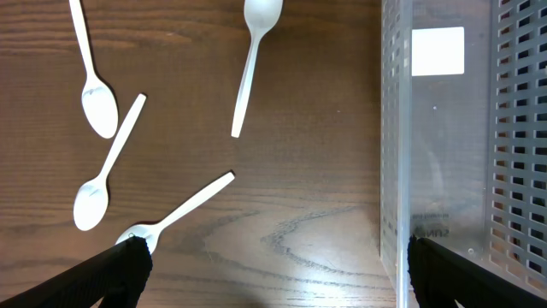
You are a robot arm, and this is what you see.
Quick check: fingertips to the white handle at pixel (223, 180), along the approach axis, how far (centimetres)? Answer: 18.2 centimetres.
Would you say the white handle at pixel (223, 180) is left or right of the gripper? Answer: Left.
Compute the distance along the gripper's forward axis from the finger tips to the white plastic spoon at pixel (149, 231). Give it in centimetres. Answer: 16.4 centimetres.
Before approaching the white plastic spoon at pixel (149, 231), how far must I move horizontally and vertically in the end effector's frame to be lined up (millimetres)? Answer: Left by 139 millimetres and down by 137 millimetres.
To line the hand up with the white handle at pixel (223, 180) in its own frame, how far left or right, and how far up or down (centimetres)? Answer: Left by 5.5 centimetres and down by 8.3 centimetres.
